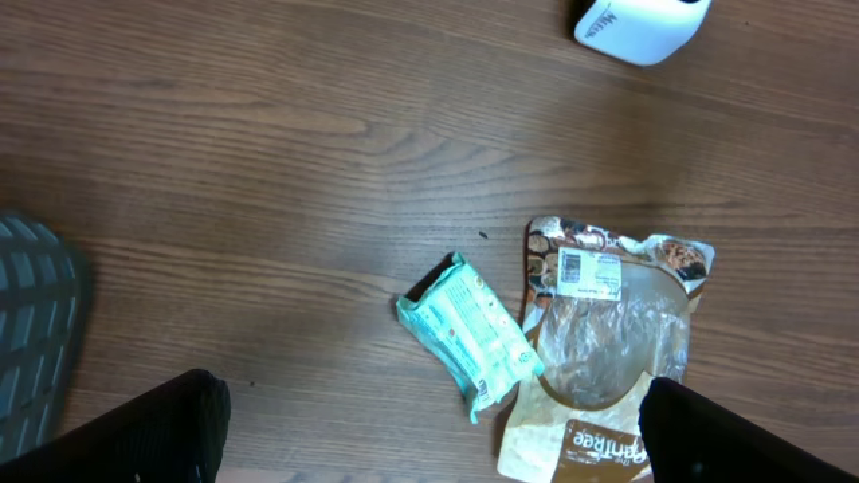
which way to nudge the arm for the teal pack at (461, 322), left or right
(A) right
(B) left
(A) right
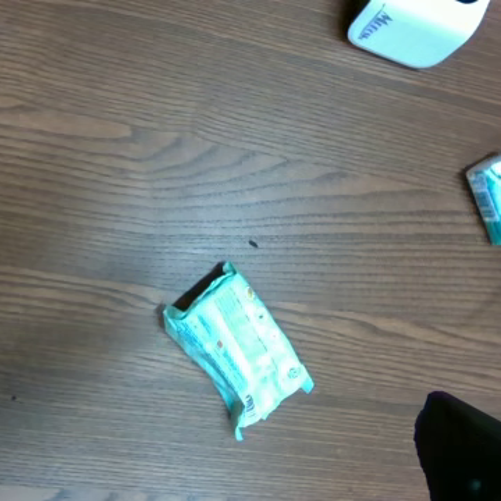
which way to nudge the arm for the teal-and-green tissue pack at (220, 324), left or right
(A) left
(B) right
(B) right
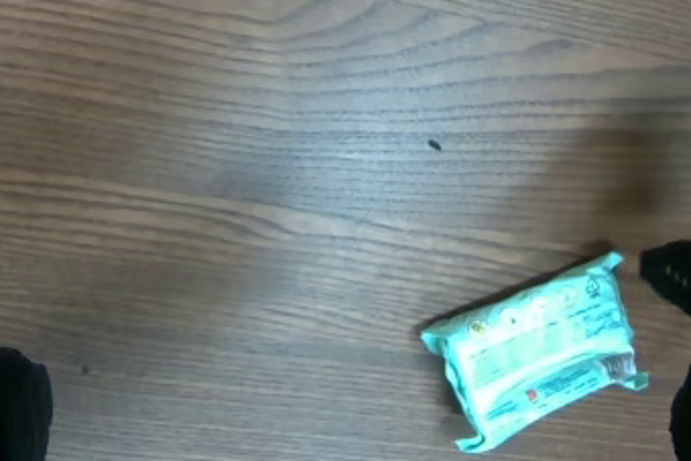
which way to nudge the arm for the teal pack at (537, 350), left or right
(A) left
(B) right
(B) right
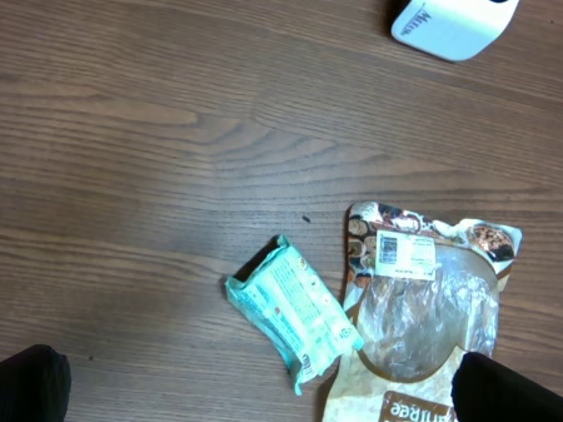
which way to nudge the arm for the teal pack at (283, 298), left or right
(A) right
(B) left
(A) right
